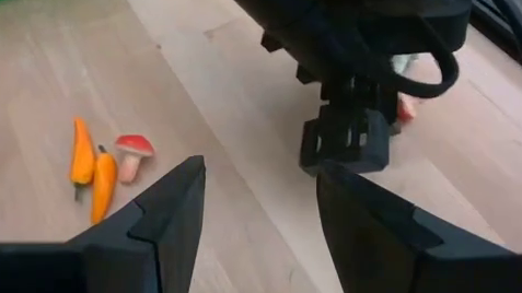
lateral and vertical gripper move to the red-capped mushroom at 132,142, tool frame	Left by 8.3 cm and down by 5.8 cm.
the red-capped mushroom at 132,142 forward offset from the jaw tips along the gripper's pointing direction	14.1 cm.
